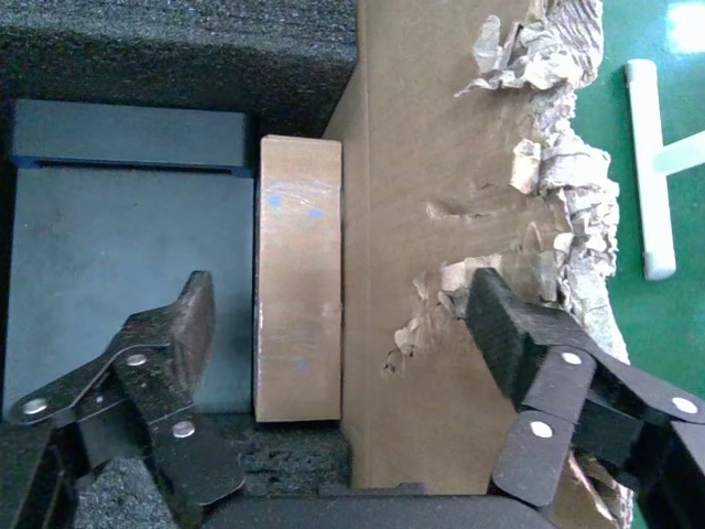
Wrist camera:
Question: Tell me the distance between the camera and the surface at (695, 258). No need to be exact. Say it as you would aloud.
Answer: One hundred twenty-six centimetres.

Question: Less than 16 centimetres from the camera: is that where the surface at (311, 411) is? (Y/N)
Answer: N.

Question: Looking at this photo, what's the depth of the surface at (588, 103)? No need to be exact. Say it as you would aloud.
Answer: One hundred twenty-three centimetres.

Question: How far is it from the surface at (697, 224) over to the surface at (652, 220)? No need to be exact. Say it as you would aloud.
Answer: Sixteen centimetres.

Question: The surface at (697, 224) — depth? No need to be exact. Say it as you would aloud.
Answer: One hundred twenty-seven centimetres.

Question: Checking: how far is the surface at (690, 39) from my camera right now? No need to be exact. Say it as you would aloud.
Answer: One hundred thirty-two centimetres.

